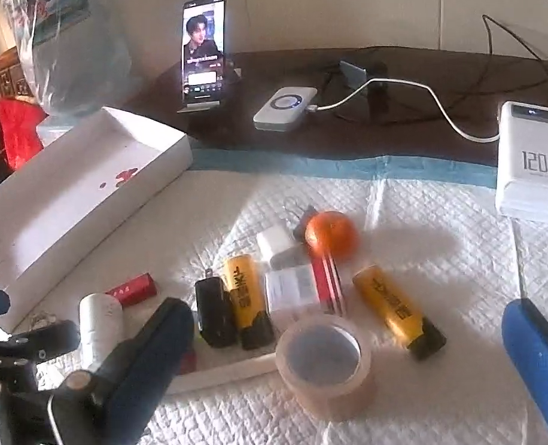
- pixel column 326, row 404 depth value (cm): 17.5
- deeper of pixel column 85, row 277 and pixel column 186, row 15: pixel column 186, row 15
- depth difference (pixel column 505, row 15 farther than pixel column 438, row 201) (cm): 17.9
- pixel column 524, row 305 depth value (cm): 9.1
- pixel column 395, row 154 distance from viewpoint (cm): 36.6
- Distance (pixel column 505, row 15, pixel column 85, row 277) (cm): 73.9
